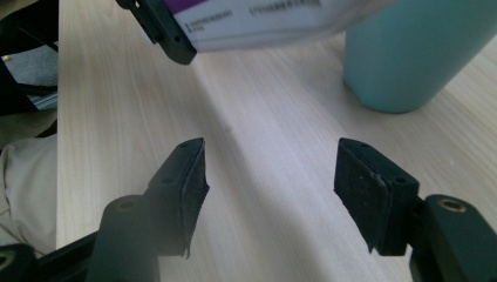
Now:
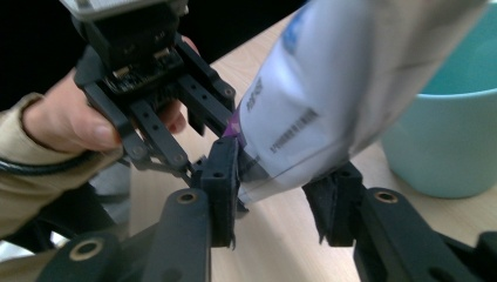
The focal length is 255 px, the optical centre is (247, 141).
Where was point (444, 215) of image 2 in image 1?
[378, 126]
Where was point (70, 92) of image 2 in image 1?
out of view
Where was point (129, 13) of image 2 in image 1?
out of view
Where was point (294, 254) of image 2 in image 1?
[239, 145]
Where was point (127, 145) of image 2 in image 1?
moved
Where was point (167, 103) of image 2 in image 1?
out of view
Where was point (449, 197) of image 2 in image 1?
[386, 112]
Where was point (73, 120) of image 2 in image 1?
out of view
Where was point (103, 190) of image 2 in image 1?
[22, 79]
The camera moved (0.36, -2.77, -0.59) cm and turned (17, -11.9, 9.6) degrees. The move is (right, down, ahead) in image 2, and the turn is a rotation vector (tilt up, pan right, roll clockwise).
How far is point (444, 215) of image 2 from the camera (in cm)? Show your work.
In image 1: (378, 126)
Lens distortion: small
Corrected for the turn = (378, 126) rotated by (-17, 11.9, -9.6) degrees = (458, 176)
Parallax in y = 176 - 215 = -39 px
Pixels from centre = 176 - 141 = 35 px
Depth = (focal length * move down - pixels from centre * move ahead) / parallax = (255 * (-2.77) - 35 * (-0.59)) / (-39) = (-706.35 - (-20.65)) / (-39) = -685.7 / (-39) = 17.6 cm
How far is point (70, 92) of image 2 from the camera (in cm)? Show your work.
In image 1: out of view, so can't triangulate
Depth by eye ~ 18.3 cm
